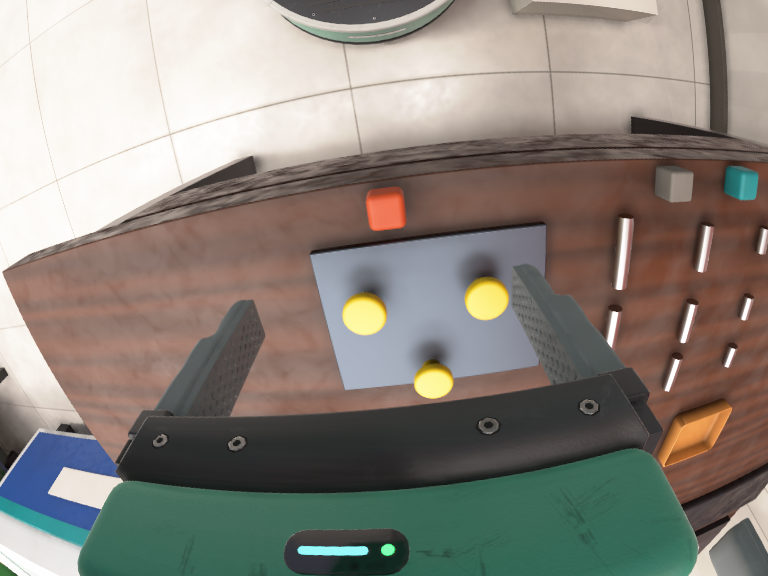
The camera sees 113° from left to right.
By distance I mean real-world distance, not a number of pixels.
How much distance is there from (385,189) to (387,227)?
0.099 ft

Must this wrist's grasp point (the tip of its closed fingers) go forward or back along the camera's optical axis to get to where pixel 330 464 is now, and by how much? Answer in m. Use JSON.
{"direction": "back", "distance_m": 0.099}

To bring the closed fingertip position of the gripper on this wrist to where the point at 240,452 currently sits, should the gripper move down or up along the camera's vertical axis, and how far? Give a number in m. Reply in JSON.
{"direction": "down", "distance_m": 0.027}

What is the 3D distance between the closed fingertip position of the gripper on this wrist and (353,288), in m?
0.167

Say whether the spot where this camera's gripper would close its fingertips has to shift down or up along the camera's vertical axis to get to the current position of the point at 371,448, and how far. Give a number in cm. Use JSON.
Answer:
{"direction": "down", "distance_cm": 2.3}

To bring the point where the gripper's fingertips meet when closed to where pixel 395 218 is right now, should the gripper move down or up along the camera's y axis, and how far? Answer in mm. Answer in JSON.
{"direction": "up", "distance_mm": 57}

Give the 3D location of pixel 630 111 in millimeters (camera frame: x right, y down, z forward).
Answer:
(802, -574, 1001)

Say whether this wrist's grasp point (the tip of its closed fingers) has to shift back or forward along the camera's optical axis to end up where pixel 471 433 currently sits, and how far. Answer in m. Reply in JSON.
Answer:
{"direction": "back", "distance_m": 0.097}

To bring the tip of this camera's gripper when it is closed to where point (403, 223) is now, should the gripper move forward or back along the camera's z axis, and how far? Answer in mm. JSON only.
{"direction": "forward", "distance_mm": 121}

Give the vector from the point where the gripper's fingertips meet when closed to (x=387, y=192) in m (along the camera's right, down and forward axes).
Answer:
(0.003, -0.076, 0.115)

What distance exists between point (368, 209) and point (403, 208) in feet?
0.084

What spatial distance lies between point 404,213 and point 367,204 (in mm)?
28

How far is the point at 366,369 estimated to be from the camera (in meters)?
0.370

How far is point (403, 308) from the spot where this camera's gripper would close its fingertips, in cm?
17.5

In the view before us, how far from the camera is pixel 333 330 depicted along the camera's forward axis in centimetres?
35.0

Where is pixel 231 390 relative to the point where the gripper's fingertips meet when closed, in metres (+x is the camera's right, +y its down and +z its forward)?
(-0.055, 0.031, -0.033)

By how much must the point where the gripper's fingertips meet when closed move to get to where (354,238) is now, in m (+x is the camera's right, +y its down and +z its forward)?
(-0.024, -0.047, 0.155)

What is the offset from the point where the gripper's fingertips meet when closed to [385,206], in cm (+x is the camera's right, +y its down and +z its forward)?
(0.2, -6.6, 11.4)

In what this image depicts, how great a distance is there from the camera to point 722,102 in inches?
34.69

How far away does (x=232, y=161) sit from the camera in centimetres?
105.7
